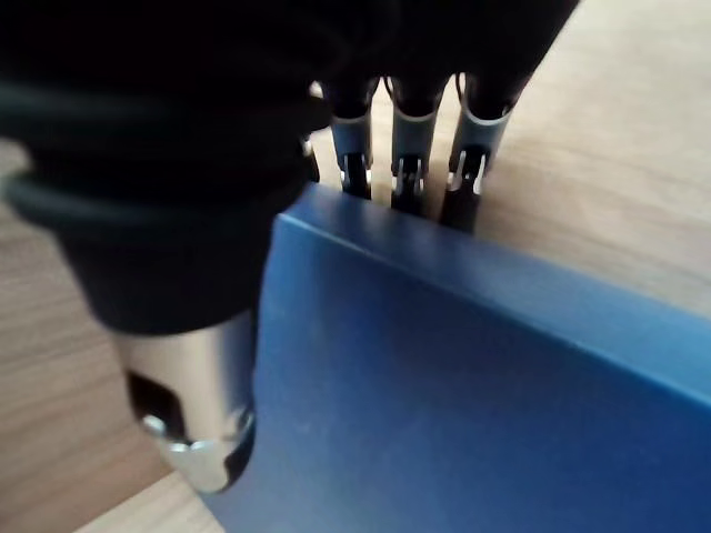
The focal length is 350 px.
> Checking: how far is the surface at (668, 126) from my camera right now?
about 5.0 inches
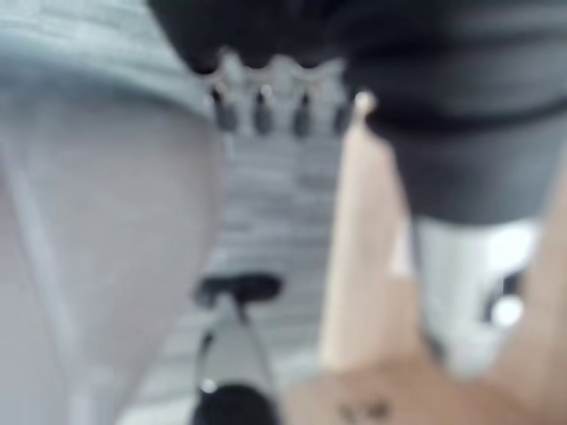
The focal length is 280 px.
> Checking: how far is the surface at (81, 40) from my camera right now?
about 18.9 inches
